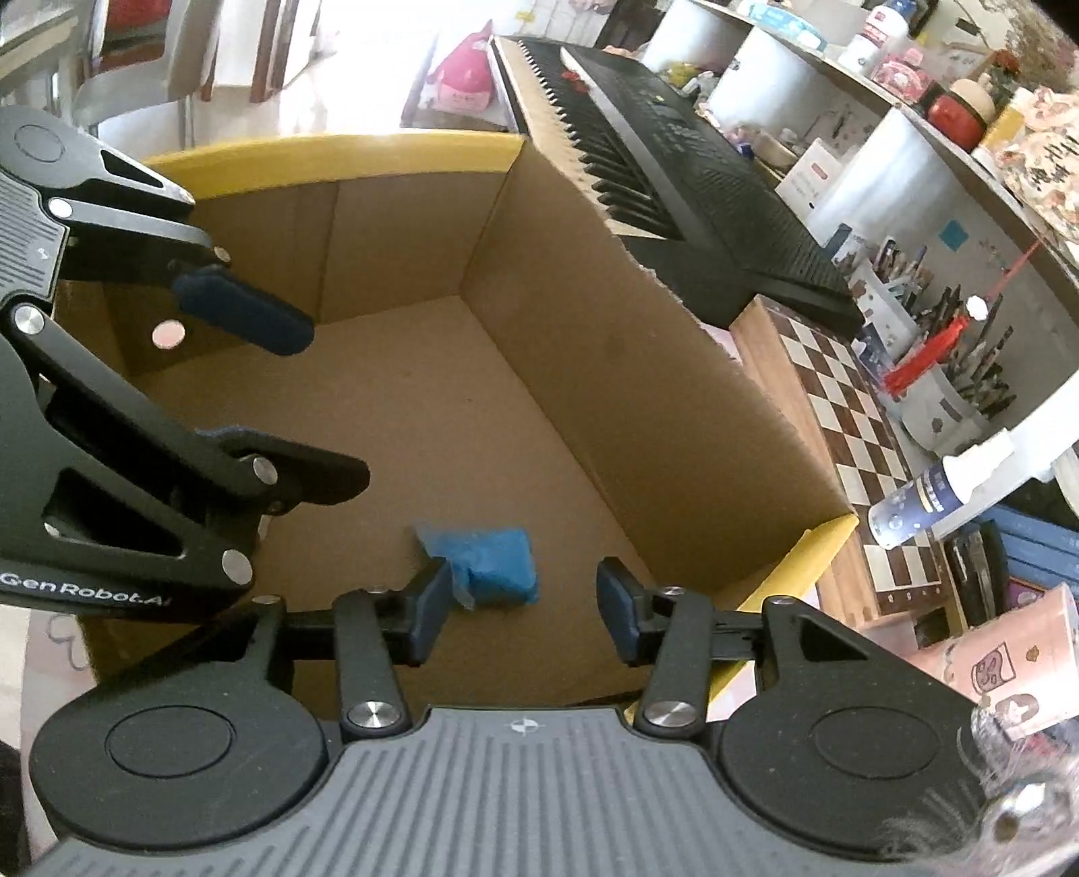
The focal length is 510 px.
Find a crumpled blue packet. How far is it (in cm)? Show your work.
Pixel: (489, 564)
Edges: (475, 608), (478, 530)
Span in the image = √((478 − 475)² + (608 − 530)²) = 78 px
Real span ≈ 3.3 cm
Depth = focal length × real span / span in the image = 510 × 3.3 / 78 = 21.6 cm
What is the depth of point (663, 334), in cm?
19.9
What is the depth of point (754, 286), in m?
0.403
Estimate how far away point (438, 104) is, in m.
1.929
